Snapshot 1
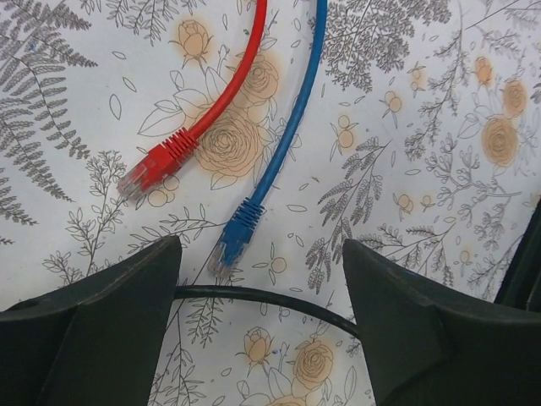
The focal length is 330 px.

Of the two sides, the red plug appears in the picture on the left.
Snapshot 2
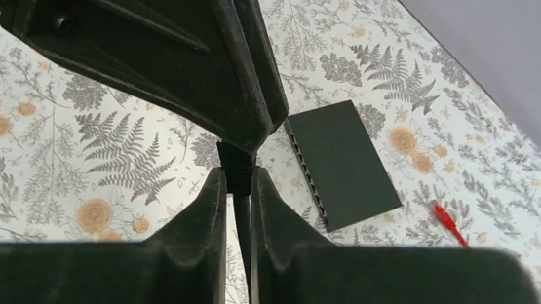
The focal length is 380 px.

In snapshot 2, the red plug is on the right.
